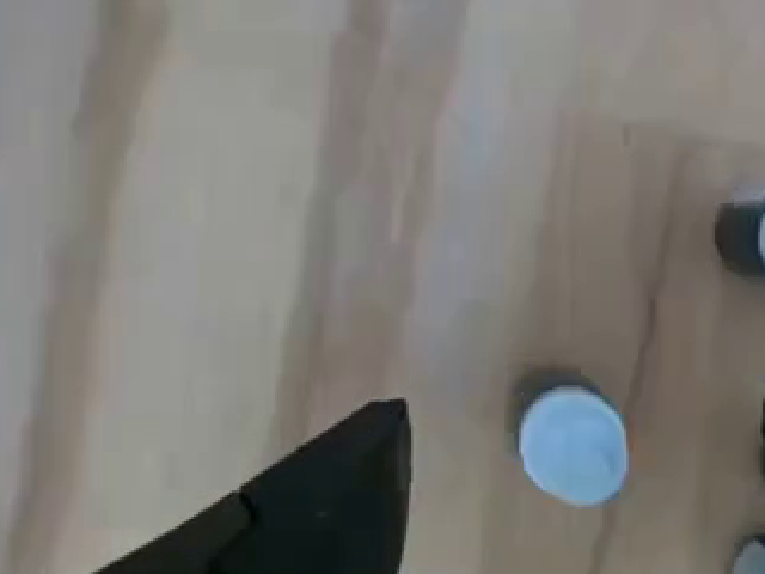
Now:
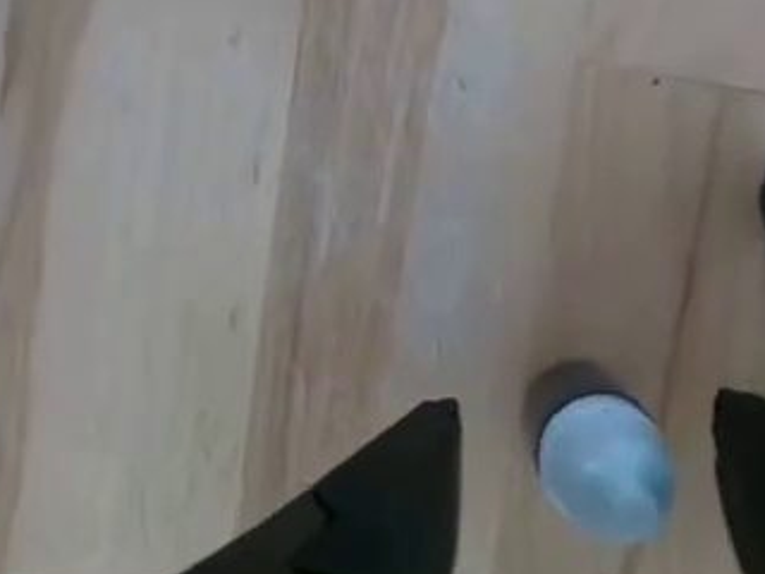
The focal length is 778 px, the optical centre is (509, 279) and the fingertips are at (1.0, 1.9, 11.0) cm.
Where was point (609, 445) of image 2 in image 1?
[580, 430]
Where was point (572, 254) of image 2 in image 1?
[553, 275]
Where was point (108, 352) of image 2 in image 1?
[158, 352]
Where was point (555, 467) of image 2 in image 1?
[533, 449]
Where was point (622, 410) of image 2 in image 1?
[590, 400]
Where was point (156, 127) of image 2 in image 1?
[207, 161]
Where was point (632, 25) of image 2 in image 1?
[606, 86]
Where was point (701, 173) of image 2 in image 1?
[664, 206]
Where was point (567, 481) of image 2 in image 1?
[543, 459]
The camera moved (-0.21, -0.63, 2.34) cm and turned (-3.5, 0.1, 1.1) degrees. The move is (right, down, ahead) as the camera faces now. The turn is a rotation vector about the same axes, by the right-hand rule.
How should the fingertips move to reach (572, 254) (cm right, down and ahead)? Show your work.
In image 1: (553, 275)
Lens distortion: small
Corrected for the turn = (553, 275) rotated by (3.5, -0.1, -1.1) degrees = (551, 227)
Disparity in y = 227 - 254 = -27 px
Pixels from centre = 227 - 279 = -52 px
Depth = (focal length · move down - pixels from centre · move ahead) / disparity = (778 · (-0.63) - (-52) · 2.34) / (-27) = (-490.14 - (-121.68)) / (-27) = -368.46 / (-27) = 13.6 cm
Right of the camera = (x - centre x) · depth / focal length = (572 - 509) · 13.6 / 778 = 1.1 cm
Down from the camera = (y - centre y) · depth / focal length = (254 - 279) · 13.6 / 778 = -0.4 cm
From the fingertips = (right, down, depth) - fingertips = (1.1, -0.4, 13.6) - (1.0, 1.9, 11.0) = (0.1, -2.3, 2.6) cm
If I closed now, would that point be between the fingertips? no
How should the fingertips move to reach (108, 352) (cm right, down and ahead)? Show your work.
In image 1: (158, 352)
Lens distortion: small
Corrected for the turn = (158, 352) rotated by (3.5, -0.1, -1.1) degrees = (159, 311)
Disparity in x = 159 - 108 = 51 px
Pixels from centre = 159 - 509 = -350 px
Depth = (focal length · move right - pixels from centre · move ahead) / disparity = (778 · (-0.21) - (-350) · 2.34) / 51 = (-163.38 - (-819)) / 51 = 655.62 / 51 = 12.9 cm
Right of the camera = (x - centre x) · depth / focal length = (108 - 509) · 12.9 / 778 = -6.6 cm
Down from the camera = (y - centre y) · depth / focal length = (352 - 279) · 12.9 / 778 = 1.2 cm
From the fingertips = (right, down, depth) - fingertips = (-6.6, 1.2, 12.9) - (1.0, 1.9, 11.0) = (-7.6, -0.7, 1.9) cm
If I closed now, would that point be between the fingertips? no
